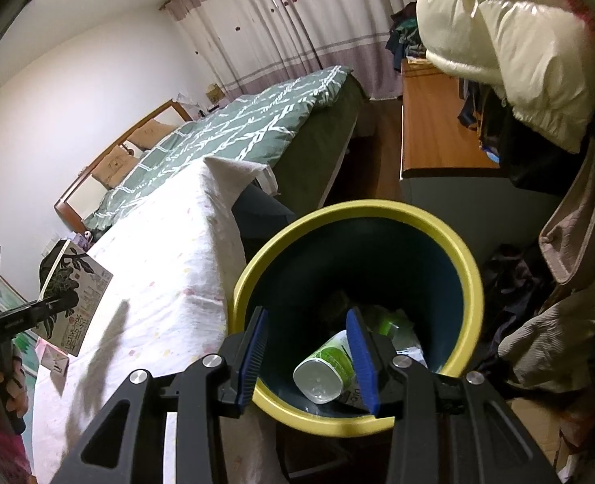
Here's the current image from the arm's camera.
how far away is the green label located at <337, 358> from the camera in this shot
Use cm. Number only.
22.7

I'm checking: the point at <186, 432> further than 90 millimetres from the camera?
No.

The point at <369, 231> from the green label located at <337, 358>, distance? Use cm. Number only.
14.6

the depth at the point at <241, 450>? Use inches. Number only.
5.1

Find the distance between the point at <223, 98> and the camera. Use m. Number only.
3.020

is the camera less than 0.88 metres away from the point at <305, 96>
No.

